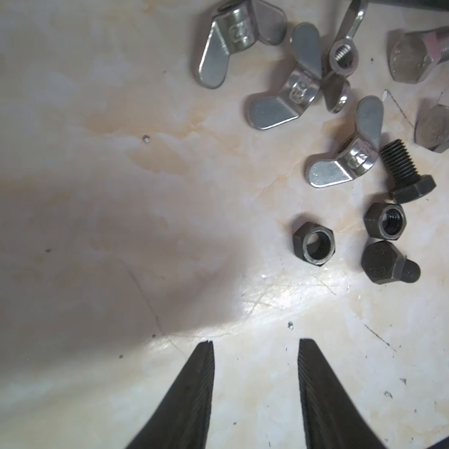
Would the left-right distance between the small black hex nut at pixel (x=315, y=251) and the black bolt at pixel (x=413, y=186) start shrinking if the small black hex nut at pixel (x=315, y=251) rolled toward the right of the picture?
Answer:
yes
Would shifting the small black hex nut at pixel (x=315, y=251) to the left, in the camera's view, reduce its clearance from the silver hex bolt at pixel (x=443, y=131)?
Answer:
no
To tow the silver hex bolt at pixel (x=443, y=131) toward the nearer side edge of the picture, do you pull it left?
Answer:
no
